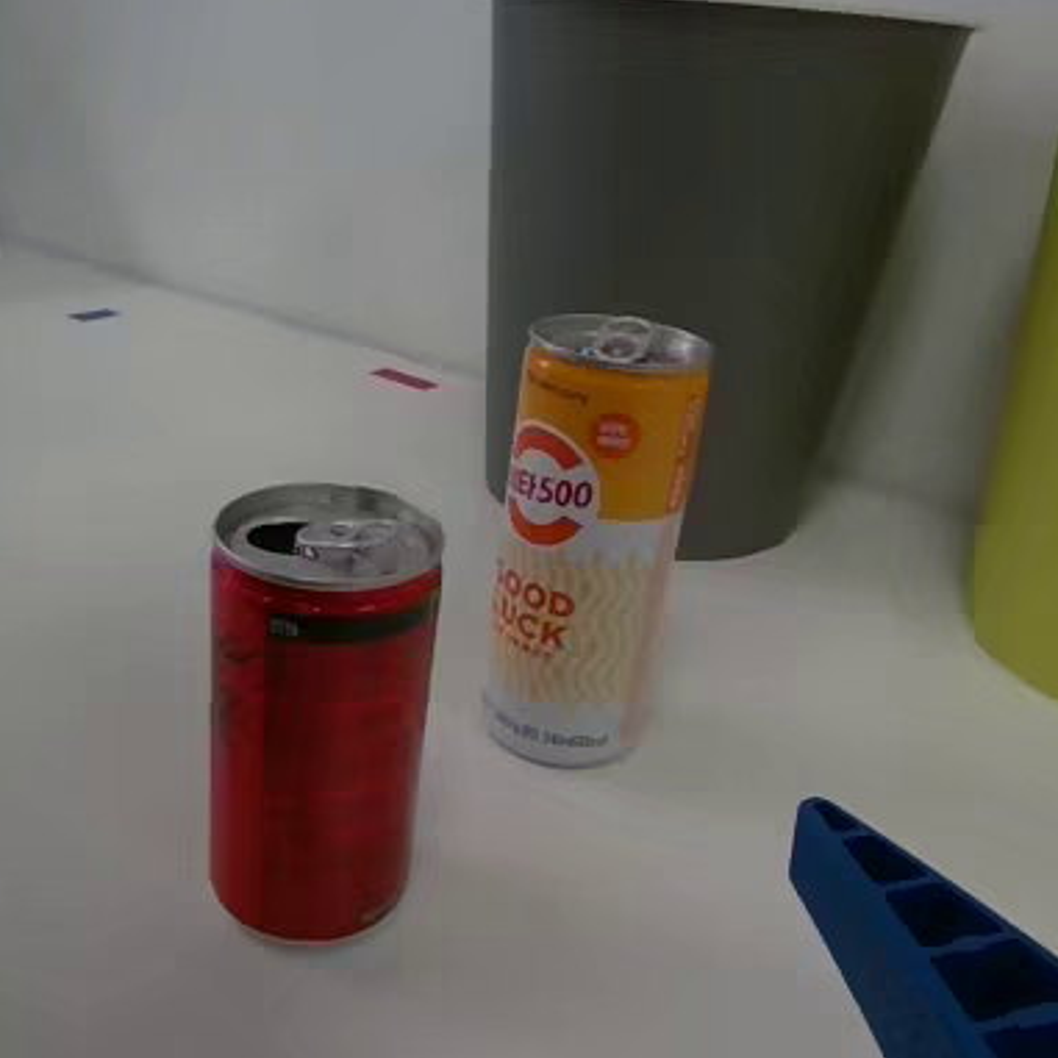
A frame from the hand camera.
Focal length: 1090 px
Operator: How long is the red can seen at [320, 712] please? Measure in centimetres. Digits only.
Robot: 11.3
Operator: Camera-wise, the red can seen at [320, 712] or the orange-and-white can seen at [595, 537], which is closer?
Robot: red can
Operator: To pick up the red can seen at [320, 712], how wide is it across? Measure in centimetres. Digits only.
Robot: 4.9
